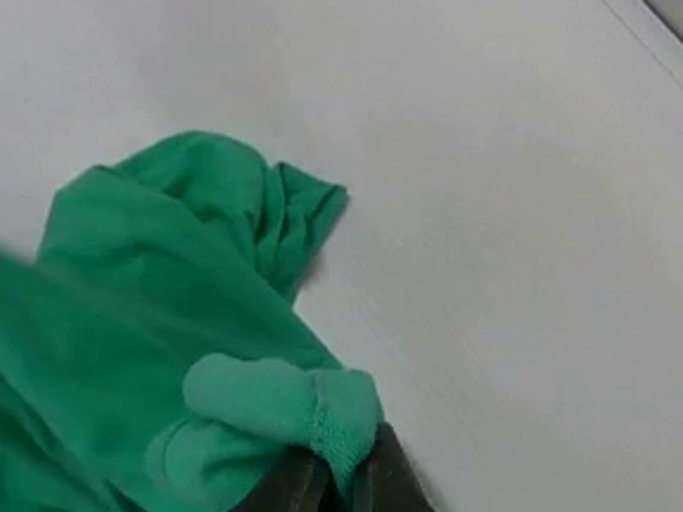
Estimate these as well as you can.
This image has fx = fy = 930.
A string stretched from pixel (188, 290) to pixel (254, 171) would measure 88 mm.
The camera is separated from pixel (212, 397) by 139 mm.
The 3D distance between pixel (212, 397) and pixel (620, 503) comes to 412 mm.
